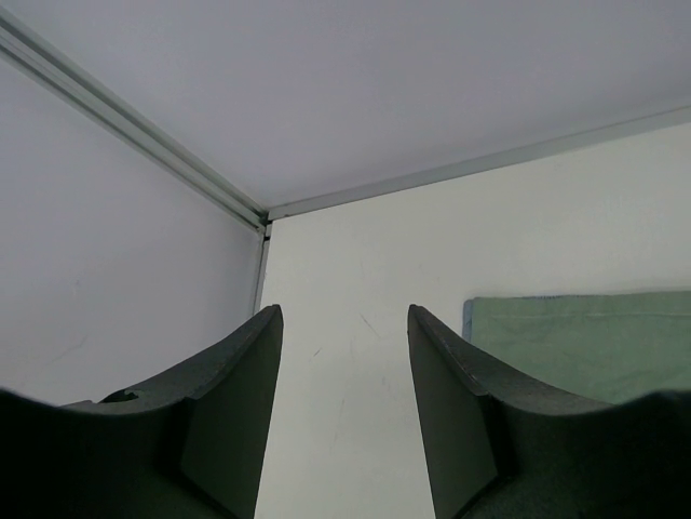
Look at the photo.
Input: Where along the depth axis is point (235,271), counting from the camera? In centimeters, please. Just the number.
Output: 66.3
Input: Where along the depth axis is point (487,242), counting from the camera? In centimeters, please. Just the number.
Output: 47.6
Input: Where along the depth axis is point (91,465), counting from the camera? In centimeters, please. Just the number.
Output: 4.6
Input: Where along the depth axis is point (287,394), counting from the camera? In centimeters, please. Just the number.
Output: 52.7
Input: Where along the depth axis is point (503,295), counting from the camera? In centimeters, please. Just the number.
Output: 44.4
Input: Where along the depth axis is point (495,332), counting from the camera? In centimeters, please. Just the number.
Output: 42.7
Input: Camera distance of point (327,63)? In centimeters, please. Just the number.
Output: 43.0
